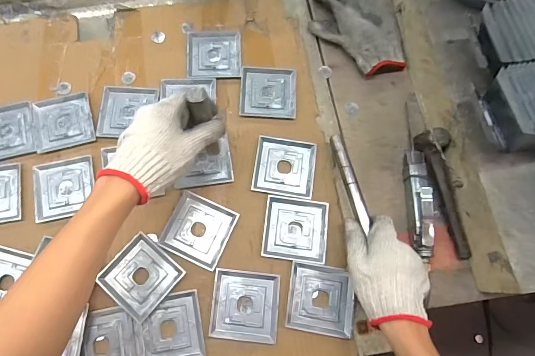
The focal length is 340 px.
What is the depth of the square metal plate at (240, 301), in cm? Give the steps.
Endpoints: (249, 272), (242, 341)
Actual span ~ 9.6 cm
Apparent span = sqrt((249 - 242)**2 + (341 - 272)**2) = 69 px
Distance = focal length * actual span / apparent span = 340 * 9.6 / 69 = 47.3 cm
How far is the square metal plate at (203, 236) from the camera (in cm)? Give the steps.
Endpoints: (211, 201), (184, 258)
Actual span ~ 9.3 cm
Apparent span = sqrt((211 - 184)**2 + (258 - 201)**2) = 63 px
Distance = focal length * actual span / apparent span = 340 * 9.3 / 63 = 50.2 cm
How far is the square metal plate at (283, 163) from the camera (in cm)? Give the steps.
Endpoints: (254, 163), (314, 172)
Actual span ~ 9.3 cm
Apparent span = sqrt((314 - 254)**2 + (172 - 163)**2) = 61 px
Distance = focal length * actual span / apparent span = 340 * 9.3 / 61 = 51.8 cm
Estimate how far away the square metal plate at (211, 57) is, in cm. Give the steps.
Endpoints: (187, 54), (241, 54)
Actual span ~ 9.3 cm
Apparent span = 241 - 187 = 54 px
Distance = focal length * actual span / apparent span = 340 * 9.3 / 54 = 58.6 cm
